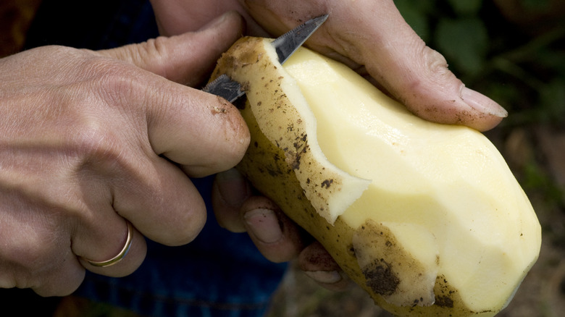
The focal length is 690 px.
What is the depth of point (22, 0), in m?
0.302
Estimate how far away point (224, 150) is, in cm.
24.3
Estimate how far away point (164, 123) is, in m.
0.236
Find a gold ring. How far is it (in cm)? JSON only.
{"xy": [119, 255], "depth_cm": 25.3}
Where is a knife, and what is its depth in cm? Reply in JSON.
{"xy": [282, 53], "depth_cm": 25.0}
